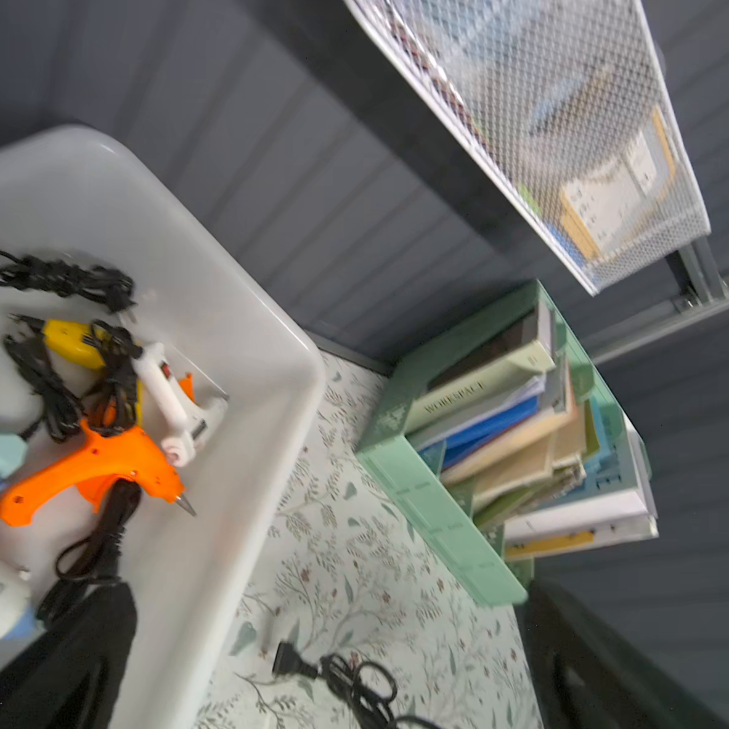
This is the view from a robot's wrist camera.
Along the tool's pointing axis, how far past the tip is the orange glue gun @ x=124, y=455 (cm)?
22.0 cm
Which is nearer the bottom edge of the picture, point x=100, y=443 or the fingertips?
the fingertips
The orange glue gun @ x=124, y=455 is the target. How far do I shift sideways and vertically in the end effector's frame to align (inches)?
6.6 in to the left; 5.2 in down
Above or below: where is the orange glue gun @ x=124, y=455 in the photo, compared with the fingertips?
above
